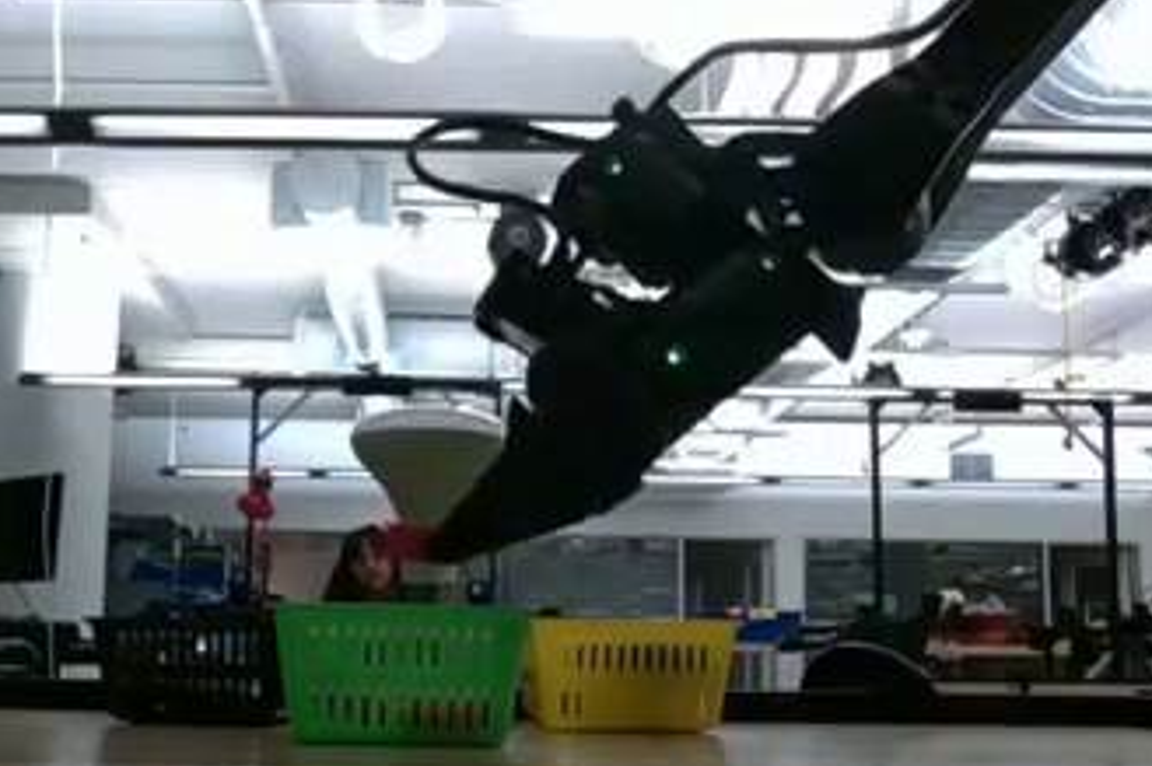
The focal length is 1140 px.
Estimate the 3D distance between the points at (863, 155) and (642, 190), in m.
0.098
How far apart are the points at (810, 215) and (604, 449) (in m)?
0.157
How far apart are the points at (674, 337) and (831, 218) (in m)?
0.082
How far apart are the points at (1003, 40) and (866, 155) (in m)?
0.078
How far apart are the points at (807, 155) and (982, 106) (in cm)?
7.4
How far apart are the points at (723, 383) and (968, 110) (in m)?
0.146
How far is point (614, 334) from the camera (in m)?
0.502
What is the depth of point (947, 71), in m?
0.483
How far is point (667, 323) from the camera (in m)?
0.503
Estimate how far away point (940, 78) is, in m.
0.481
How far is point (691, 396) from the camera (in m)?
0.504
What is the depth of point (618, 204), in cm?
52.9
